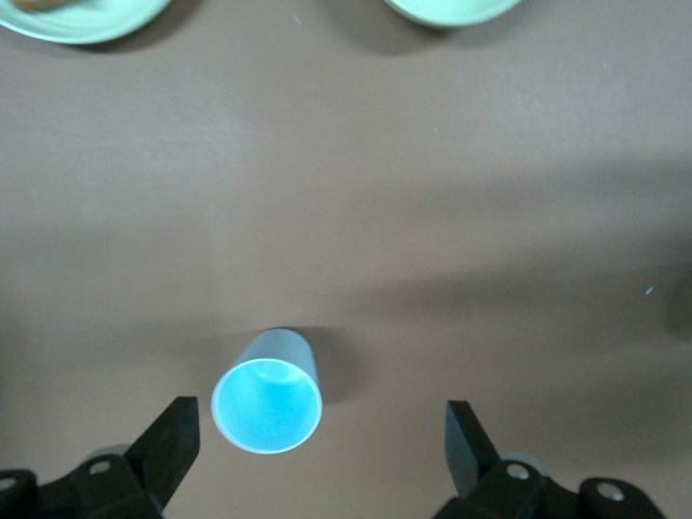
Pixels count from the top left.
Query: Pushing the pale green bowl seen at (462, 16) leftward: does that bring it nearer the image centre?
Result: Yes.
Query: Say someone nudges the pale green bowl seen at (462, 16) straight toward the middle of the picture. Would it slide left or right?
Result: Left.
